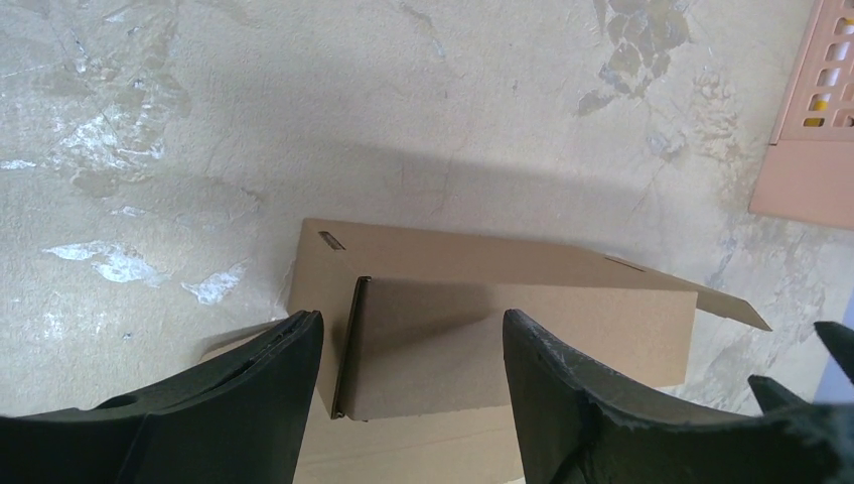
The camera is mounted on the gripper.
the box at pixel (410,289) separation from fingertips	0.014 m
